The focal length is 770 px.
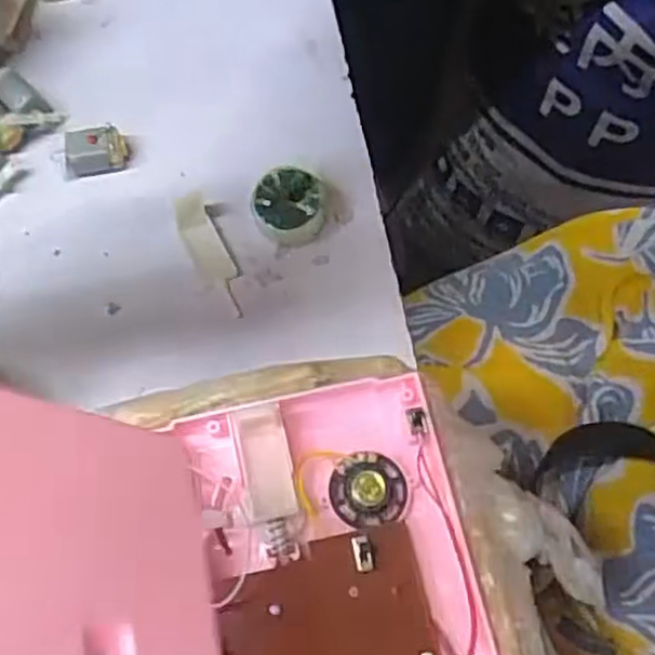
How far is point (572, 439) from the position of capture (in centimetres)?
37.4

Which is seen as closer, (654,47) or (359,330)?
(359,330)

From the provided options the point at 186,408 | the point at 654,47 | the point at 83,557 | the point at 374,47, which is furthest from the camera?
the point at 374,47

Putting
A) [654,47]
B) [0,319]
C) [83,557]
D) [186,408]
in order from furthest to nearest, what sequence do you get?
[654,47] → [0,319] → [186,408] → [83,557]

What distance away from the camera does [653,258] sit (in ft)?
1.355

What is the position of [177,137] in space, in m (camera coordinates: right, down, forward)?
(-0.075, -0.094, 0.380)

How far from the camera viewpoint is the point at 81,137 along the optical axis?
0.359 m

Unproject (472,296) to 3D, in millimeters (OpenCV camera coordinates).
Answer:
(79, -17, 432)

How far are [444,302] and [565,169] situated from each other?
0.412 meters

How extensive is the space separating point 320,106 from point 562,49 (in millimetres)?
379

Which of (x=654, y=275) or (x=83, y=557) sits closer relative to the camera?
(x=83, y=557)

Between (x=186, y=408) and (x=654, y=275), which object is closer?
(x=186, y=408)

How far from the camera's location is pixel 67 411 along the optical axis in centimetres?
15.4

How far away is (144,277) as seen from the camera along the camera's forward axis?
0.353m

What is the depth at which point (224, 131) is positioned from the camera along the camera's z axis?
387 mm

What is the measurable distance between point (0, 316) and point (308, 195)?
15.1cm

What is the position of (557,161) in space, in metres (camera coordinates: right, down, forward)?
(0.222, -0.162, 0.778)

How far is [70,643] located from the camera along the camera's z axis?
0.414ft

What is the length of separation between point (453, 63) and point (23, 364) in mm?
653

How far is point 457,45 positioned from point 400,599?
0.688 m

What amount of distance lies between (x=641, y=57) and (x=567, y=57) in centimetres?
7.3

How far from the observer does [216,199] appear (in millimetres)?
367

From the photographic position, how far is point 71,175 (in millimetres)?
366
